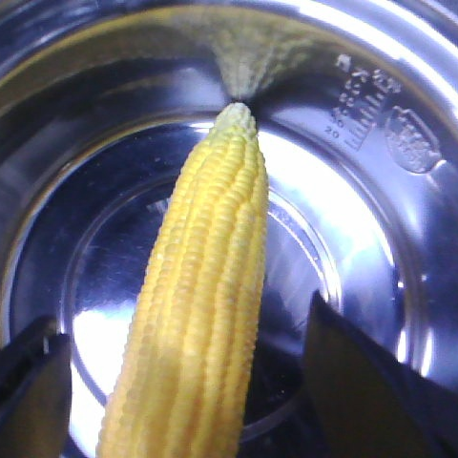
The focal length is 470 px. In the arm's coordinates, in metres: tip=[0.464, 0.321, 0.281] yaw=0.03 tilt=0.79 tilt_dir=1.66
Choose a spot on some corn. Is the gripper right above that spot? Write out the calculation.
Corn: pixel (176, 400)
Where the gripper would land: (195, 368)
Error right in the picture ≈ -0.006 m
Error up in the picture ≈ -0.009 m
Picture right, in the arm's axes = (cos(yaw), sin(yaw)) = (cos(0.03), sin(0.03)) = (1.000, 0.030)
Picture up, in the arm's axes = (-sin(yaw), cos(yaw)) = (-0.030, 1.000)
Move = error right · picture right + error up · picture up = -0.006 · (1.000, 0.030) + (-0.009) · (-0.030, 1.000) = (-0.006, -0.009) m
Goal = tip + move = (0.464, 0.321) + (-0.006, -0.009) = (0.458, 0.312) m
Distance to move = √((-0.006)² + (-0.009)²) = 0.011 m
Lined up (within 0.02 m)? 0.011 < 0.02, so yes
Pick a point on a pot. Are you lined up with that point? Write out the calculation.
Pot: pixel (32, 143)
Where the gripper would land: (195, 368)
Error right in the picture ≈ -0.070 m
Error up in the picture ≈ 0.100 m
Picture right, in the arm's axes = (cos(yaw), sin(yaw)) = (cos(0.03), sin(0.03)) = (1.000, 0.030)
Picture up, in the arm's axes = (-sin(yaw), cos(yaw)) = (-0.030, 1.000)
Move = error right · picture right + error up · picture up = -0.070 · (1.000, 0.030) + 0.100 · (-0.030, 1.000) = (-0.073, 0.098) m
Goal = tip + move = (0.464, 0.321) + (-0.073, 0.098) = (0.391, 0.419) m
Distance to move = √((-0.073)² + 0.098²) = 0.122 m
Lined up (within 0.02 m)? 0.122 ≥ 0.02, so no
